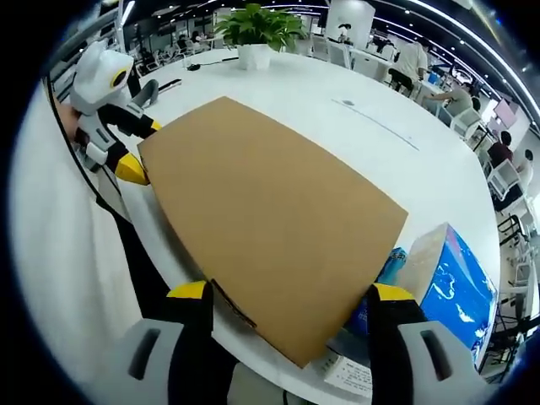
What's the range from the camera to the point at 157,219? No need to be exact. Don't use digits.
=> twenty-one centimetres
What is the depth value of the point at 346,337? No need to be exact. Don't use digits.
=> fifteen centimetres
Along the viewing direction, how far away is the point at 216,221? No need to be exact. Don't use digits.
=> twelve centimetres
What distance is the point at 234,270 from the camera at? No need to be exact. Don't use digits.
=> ten centimetres
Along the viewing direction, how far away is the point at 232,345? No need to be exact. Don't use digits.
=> fourteen centimetres
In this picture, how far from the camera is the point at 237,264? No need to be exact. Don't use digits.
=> eleven centimetres
